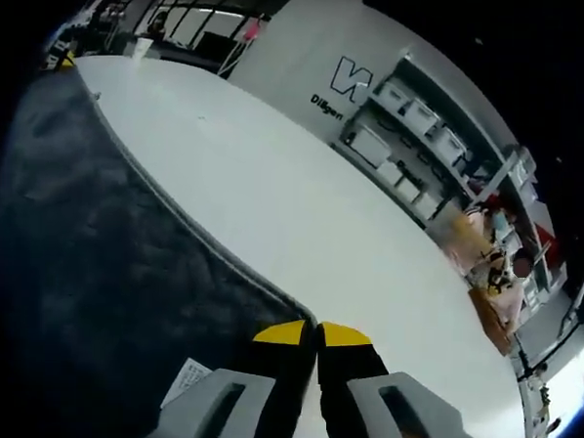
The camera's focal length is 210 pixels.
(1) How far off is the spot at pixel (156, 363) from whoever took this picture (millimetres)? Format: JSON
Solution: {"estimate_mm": 57}
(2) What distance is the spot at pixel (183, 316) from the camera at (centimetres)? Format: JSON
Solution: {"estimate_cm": 8.0}
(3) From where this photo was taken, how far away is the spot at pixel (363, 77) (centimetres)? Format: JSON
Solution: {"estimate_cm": 192.7}
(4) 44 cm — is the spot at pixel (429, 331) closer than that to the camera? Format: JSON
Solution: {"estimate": true}
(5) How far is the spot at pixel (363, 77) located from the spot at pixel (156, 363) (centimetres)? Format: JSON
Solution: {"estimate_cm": 270.6}
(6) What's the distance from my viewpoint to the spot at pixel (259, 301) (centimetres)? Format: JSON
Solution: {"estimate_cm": 11.2}
